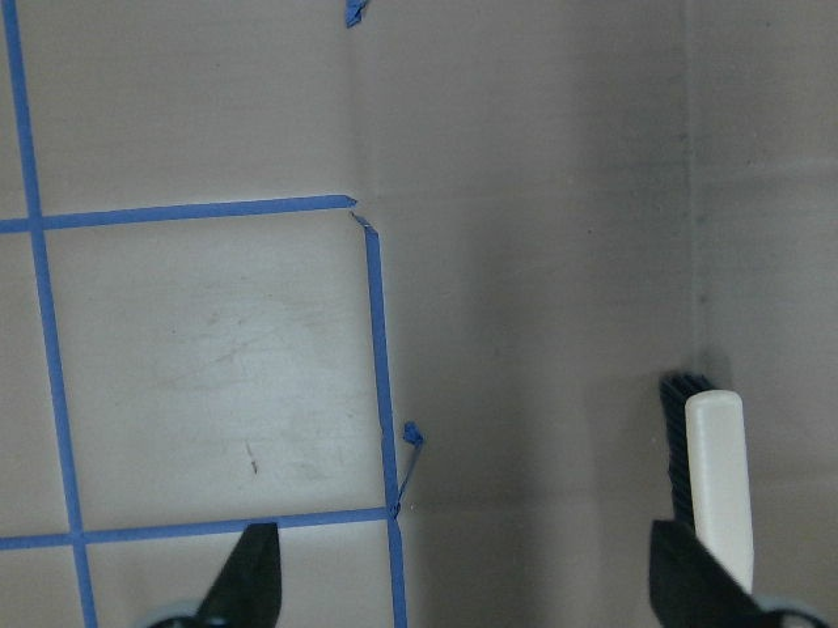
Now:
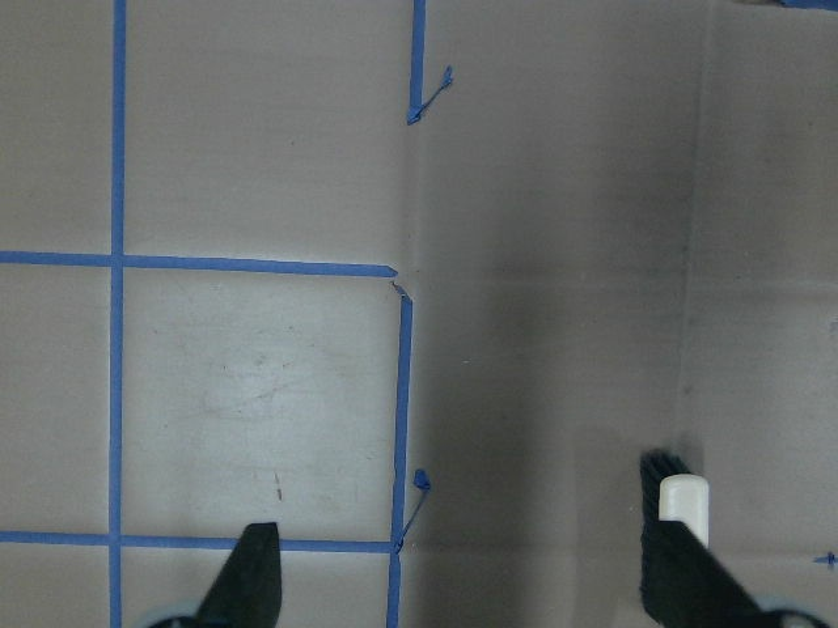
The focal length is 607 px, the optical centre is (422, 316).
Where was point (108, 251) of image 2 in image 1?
[24, 214]
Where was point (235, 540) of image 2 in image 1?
[211, 525]
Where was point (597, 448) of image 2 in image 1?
[607, 376]
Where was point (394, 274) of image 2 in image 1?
[353, 203]
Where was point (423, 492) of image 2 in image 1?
[416, 447]
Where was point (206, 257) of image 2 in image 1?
[136, 207]
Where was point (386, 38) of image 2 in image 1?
out of view
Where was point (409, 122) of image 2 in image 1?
[348, 24]
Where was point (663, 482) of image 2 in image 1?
[688, 402]
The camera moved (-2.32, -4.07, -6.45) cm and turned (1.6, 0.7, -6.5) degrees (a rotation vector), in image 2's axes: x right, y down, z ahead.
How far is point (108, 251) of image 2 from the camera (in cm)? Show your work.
Match in image 1: (24, 214)
Lens distortion: small
Corrected for the turn = (24, 214) rotated by (-1.6, -0.7, 6.5) degrees = (29, 186)
Parallax in x = 29 - 108 = -79 px
Pixels from centre = 29 - 422 = -393 px
Depth = (focal length × move right - pixels from centre × move ahead) / parallax = (607 × (-2.32) - (-393) × (-6.45)) / (-79) = (-1408.24 - 2534.85) / (-79) = -3943.09 / (-79) = 49.9 cm
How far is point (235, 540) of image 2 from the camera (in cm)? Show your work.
Match in image 1: (211, 525)
Lens distortion: small
Corrected for the turn = (211, 525) rotated by (-1.6, -0.7, 6.5) degrees = (177, 519)
Parallax in x = 177 - 235 = -58 px
Pixels from centre = 177 - 422 = -245 px
Depth = (focal length × move right - pixels from centre × move ahead) / parallax = (607 × (-2.32) - (-245) × (-6.45)) / (-58) = (-1408.24 - 1580.25) / (-58) = -2988.49 / (-58) = 51.5 cm
